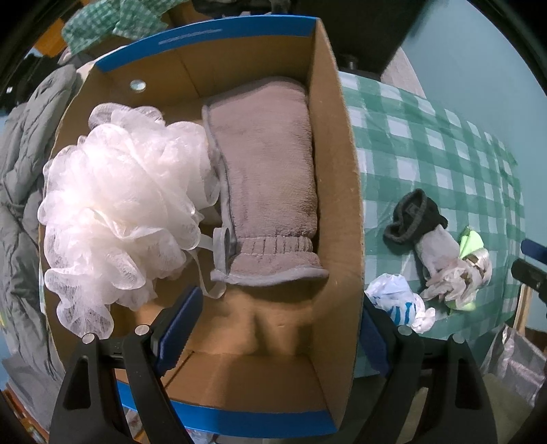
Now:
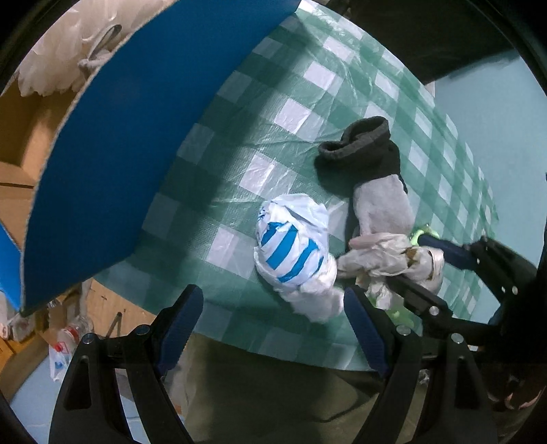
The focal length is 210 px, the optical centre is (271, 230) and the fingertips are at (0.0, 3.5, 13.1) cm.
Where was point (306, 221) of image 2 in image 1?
[397, 292]
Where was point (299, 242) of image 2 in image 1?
[402, 312]
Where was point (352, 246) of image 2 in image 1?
[429, 284]
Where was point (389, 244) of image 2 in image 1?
[450, 278]
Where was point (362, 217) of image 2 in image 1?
[428, 265]
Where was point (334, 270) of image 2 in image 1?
[422, 302]
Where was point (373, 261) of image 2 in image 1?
[445, 288]
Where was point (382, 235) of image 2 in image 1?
[444, 272]
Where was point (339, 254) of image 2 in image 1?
[418, 288]
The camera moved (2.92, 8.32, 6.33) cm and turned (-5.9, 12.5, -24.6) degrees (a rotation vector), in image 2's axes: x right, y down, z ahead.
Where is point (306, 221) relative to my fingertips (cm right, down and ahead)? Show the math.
Same point in image 1: (397, 292)
Lens distortion: too large to triangulate
Depth by eye ≈ 12.5 cm
Right of the camera = (x - centre x) * depth / focal length = (306 - 271) * 12.5 / 210 = 2.1 cm
Down from the camera = (y - centre y) * depth / focal length = (221 - 230) * 12.5 / 210 = -0.5 cm
From the fingertips = (right, down, depth) - fingertips = (2.1, -0.5, 12.5) - (0.0, 3.5, 13.1) = (2.1, -4.0, -0.6) cm
Between the fingers? no
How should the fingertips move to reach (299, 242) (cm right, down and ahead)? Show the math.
Same point in image 1: (402, 312)
Lens distortion: too large to triangulate
Depth by eye ≈ 11.2 cm
Right of the camera = (x - centre x) * depth / focal length = (299 - 271) * 11.2 / 210 = 1.5 cm
Down from the camera = (y - centre y) * depth / focal length = (242 - 230) * 11.2 / 210 = 0.6 cm
From the fingertips = (right, down, depth) - fingertips = (1.5, 0.6, 11.2) - (0.0, 3.5, 13.1) = (1.5, -2.9, -1.9) cm
Between the fingers? no
